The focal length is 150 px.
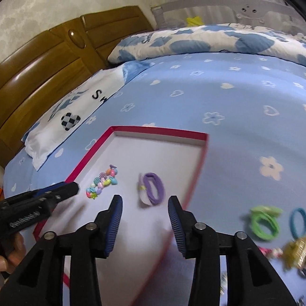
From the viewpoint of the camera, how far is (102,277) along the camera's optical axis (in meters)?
0.127

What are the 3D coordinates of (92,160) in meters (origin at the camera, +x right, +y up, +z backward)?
(-0.124, -0.015, -0.281)

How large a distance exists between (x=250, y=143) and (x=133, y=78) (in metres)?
0.558

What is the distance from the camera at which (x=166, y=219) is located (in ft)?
0.555

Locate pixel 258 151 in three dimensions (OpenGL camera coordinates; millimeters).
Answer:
(167, 4, -185)

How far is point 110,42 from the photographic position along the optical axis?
0.835 meters

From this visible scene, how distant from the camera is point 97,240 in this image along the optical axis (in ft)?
0.216

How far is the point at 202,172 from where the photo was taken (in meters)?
0.200

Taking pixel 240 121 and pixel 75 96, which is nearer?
pixel 240 121

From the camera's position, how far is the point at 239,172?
0.178 m

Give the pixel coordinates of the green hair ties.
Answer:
(264, 222)

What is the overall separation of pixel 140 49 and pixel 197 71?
0.559 m

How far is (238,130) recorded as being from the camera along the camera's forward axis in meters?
0.225

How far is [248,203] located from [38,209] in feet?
0.757

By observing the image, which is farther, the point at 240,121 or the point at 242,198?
the point at 240,121

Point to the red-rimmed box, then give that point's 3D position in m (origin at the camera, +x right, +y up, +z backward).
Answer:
(159,131), at (0.012, 0.040, -0.260)

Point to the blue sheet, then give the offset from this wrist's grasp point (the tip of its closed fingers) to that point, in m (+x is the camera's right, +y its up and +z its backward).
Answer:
[235, 94], offset (0.209, 0.189, -0.167)

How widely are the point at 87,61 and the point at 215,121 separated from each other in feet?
3.059

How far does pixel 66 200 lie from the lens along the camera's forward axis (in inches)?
9.22

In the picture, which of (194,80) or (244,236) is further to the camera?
(194,80)
